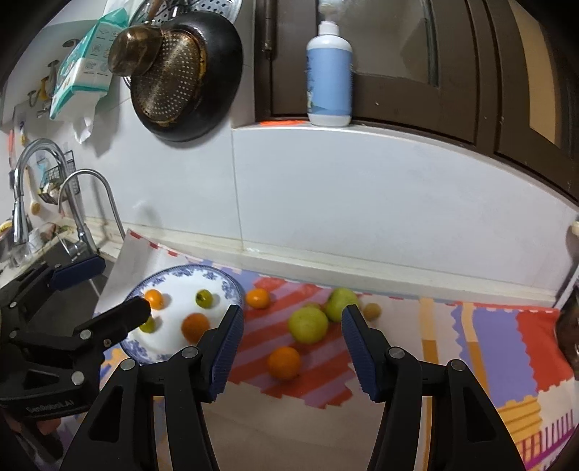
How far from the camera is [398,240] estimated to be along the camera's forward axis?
0.298 meters

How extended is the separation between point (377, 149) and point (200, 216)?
1.022ft

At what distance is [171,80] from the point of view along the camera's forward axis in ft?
0.677

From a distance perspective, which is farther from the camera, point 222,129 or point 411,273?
point 411,273

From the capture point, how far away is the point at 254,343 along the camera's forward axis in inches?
10.88

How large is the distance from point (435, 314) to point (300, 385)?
0.237m

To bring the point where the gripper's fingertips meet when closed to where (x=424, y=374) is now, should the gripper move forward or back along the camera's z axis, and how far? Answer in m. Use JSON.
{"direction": "back", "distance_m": 0.064}

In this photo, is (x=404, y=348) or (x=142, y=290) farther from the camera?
(x=142, y=290)

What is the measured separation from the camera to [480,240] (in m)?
0.251

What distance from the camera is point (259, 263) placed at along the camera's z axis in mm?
376

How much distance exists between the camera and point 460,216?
24.6 cm

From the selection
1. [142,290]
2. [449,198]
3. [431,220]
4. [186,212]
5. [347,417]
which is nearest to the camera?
[347,417]

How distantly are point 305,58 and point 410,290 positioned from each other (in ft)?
1.314

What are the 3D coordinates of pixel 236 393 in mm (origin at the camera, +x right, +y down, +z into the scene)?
(-65, 166, 213)

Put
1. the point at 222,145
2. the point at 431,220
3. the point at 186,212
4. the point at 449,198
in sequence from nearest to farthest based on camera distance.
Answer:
the point at 449,198 → the point at 431,220 → the point at 222,145 → the point at 186,212

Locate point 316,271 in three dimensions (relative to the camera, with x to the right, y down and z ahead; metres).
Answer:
(0.038, 0.035, 0.350)

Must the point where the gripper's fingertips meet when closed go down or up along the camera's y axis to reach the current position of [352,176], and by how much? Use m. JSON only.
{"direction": "up", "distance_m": 0.130}

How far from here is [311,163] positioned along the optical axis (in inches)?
10.89

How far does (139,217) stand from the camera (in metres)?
0.437

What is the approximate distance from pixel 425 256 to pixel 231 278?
320 millimetres

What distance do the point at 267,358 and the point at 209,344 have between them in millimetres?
174

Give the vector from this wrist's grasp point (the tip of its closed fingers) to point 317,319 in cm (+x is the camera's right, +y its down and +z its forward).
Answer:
(2.9, 4.8, 13.0)

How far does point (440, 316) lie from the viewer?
291 millimetres

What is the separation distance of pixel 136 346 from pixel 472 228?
513mm

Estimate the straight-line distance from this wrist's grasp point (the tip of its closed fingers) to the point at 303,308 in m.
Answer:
0.148

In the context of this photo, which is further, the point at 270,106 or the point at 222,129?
the point at 270,106

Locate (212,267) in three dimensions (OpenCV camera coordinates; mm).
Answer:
(-148, 33, 393)
